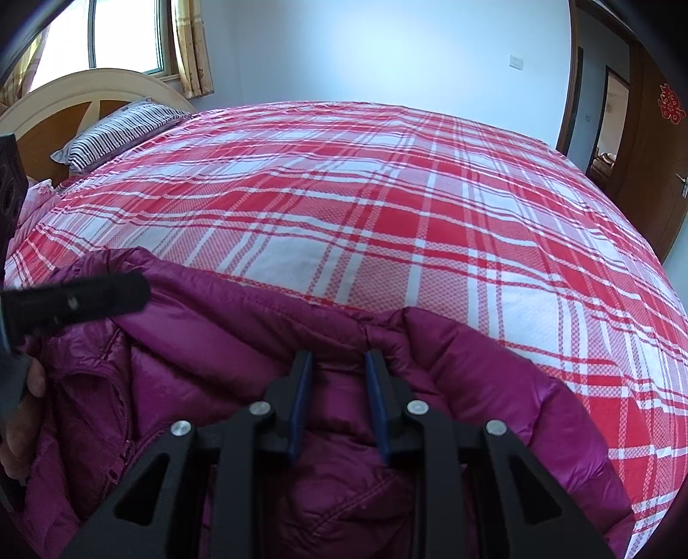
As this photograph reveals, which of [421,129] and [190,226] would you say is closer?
[190,226]

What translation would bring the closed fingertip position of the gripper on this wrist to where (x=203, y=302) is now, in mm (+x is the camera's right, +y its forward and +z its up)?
(-73, 0, 31)

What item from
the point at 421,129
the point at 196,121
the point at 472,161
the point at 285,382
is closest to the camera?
the point at 285,382

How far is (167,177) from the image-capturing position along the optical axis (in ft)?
1.037

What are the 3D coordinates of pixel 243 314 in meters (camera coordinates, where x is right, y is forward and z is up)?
(-0.047, 0.125, -0.011)

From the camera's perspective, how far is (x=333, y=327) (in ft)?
0.397

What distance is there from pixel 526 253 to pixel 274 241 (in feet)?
0.661

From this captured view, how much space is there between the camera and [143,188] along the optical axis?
0.299 metres

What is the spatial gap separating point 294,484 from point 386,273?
126 mm

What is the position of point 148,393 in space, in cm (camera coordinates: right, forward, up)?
(-9.0, 9.6, -4.8)

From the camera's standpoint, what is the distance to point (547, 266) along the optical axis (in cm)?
16.4

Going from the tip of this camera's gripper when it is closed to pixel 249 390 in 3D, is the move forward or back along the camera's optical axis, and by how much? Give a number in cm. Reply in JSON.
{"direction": "back", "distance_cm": 2.5}

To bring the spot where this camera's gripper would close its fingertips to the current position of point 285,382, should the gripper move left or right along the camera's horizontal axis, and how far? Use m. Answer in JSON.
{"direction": "left", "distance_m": 0.020}

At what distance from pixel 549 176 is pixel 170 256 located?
0.581m

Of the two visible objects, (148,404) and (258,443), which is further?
(148,404)

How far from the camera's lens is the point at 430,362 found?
0.368 feet

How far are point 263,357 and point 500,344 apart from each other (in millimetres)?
124

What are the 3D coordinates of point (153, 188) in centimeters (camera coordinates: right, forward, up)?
(-26.8, 29.3, 15.2)

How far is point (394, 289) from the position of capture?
0.494ft

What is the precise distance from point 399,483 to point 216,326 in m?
0.111

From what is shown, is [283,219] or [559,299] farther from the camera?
[283,219]

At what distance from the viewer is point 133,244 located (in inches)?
7.93

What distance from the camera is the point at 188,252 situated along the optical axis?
184 millimetres

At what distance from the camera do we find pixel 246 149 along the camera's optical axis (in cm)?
36.2

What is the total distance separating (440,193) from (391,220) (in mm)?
85

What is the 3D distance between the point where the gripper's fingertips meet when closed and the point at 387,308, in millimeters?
40

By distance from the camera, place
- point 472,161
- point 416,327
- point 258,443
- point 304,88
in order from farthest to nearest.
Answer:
point 304,88
point 472,161
point 416,327
point 258,443
